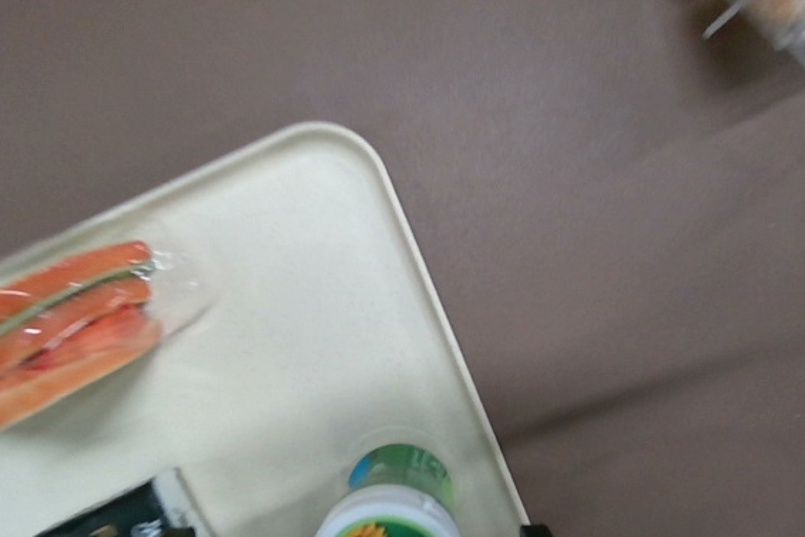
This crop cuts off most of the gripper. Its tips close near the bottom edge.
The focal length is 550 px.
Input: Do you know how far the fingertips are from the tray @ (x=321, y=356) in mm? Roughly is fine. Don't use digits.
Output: one hundred twenty-two millimetres
